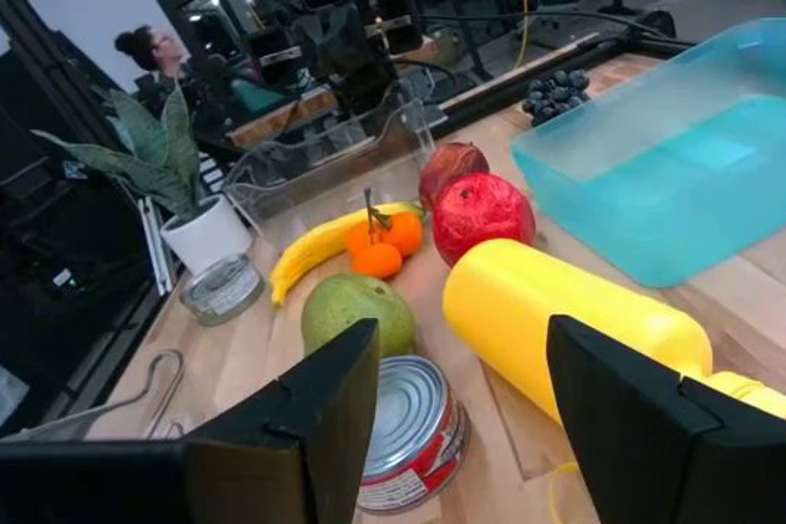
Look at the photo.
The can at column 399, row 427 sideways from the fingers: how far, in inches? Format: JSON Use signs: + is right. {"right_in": -1.0}
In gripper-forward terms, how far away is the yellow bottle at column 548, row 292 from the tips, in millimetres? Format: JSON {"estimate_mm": 122}
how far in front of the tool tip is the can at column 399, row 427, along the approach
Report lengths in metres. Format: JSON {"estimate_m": 0.112}
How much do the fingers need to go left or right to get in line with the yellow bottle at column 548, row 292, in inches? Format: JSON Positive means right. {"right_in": 1.9}
